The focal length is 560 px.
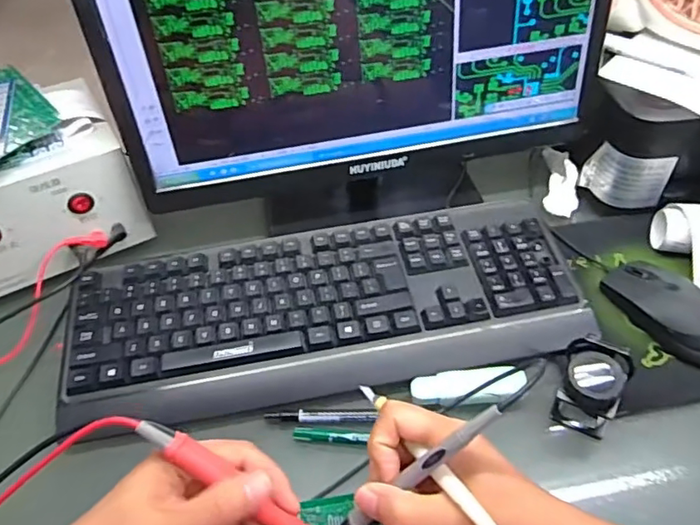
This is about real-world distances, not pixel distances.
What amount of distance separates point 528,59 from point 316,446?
383mm

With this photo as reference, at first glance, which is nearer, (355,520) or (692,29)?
(355,520)

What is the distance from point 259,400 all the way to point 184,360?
0.068 m

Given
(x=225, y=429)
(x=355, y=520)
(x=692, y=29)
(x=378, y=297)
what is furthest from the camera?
(x=692, y=29)

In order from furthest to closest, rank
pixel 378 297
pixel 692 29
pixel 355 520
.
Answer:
pixel 692 29, pixel 378 297, pixel 355 520

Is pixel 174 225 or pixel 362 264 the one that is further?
pixel 174 225

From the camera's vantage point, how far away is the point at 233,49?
0.456 meters

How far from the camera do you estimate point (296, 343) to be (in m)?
0.454

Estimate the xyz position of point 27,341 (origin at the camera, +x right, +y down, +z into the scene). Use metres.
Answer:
(-0.281, 0.068, 0.489)

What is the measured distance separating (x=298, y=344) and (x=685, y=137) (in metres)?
0.396

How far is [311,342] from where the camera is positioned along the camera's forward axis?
454mm

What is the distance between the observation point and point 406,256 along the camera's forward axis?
502 millimetres

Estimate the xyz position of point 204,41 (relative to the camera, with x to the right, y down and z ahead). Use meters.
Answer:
(-0.116, -0.176, 0.448)

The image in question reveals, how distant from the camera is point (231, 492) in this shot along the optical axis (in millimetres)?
288

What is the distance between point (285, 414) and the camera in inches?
17.30

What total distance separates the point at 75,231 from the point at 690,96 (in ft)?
1.887

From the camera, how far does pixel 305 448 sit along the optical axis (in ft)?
1.382

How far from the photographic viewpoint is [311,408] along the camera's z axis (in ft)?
1.447

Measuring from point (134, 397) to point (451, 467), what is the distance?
25.0 centimetres

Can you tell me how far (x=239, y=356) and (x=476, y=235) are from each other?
23.8 cm

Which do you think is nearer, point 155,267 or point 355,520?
point 355,520

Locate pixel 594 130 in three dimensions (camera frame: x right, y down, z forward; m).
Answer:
(0.240, -0.130, 0.554)

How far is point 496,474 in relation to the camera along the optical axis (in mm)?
306
